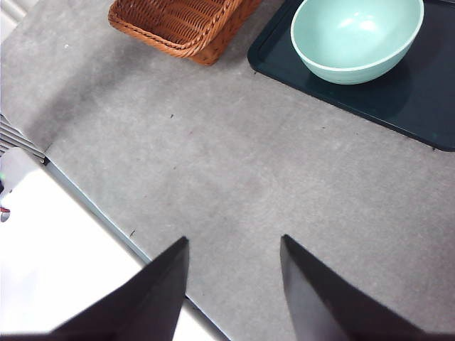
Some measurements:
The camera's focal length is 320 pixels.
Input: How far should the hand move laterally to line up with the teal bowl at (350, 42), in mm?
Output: Right: 133 mm
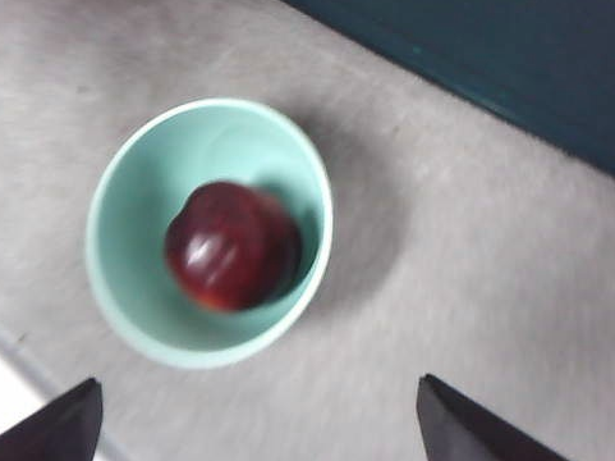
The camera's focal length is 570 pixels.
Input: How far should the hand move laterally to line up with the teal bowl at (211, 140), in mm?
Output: Left: 25 mm
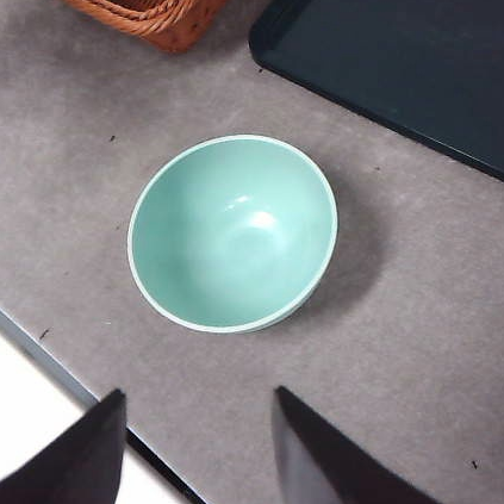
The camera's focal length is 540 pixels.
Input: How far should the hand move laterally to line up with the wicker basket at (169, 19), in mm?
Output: Left: 18 mm
